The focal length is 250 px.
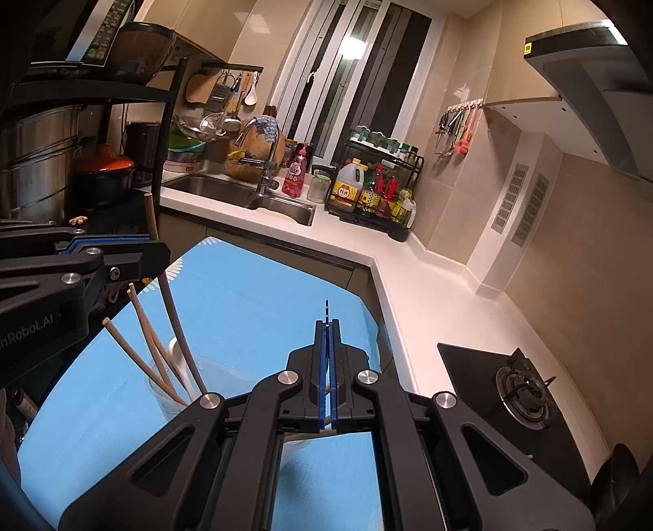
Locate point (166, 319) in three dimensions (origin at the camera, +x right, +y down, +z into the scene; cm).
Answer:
(-30.1, 9.7, 39.3)

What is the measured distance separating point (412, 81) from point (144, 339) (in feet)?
5.22

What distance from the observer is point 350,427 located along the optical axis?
6.6 centimetres

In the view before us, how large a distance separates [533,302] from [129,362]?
3.758ft

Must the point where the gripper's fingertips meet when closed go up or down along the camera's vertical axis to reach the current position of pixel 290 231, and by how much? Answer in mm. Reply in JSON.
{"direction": "up", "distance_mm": 156}

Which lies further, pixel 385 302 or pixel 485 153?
pixel 485 153

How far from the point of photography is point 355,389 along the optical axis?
0.08 metres

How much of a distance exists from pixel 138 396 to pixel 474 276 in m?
1.10

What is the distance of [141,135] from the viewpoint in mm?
642

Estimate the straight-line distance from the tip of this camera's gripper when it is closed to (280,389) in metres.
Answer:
0.06

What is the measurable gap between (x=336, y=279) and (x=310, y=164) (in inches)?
28.87

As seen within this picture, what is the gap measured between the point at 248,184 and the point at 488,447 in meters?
1.34

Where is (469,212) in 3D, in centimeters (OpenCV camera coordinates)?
(56.9, -22.1, 86.7)

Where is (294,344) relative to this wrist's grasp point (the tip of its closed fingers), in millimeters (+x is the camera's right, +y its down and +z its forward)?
(-63, 108, 329)

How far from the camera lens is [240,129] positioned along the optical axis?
109.7 cm

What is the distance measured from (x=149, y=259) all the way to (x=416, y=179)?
1.25 m

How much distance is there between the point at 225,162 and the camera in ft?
3.87

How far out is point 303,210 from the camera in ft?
3.81

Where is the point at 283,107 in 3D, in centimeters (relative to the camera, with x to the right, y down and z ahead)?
(-24.8, -90.8, 119.6)

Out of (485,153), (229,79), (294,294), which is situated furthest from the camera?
(229,79)

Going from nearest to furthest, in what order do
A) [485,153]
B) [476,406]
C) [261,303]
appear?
[476,406]
[261,303]
[485,153]

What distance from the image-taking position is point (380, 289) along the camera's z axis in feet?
2.29

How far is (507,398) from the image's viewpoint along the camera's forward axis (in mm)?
373

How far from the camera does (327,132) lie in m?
1.26

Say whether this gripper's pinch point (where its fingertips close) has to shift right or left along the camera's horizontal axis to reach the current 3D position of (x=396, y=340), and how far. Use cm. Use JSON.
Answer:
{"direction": "right", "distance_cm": 14.7}

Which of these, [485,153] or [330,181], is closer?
[485,153]

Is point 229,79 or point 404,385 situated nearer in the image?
point 404,385
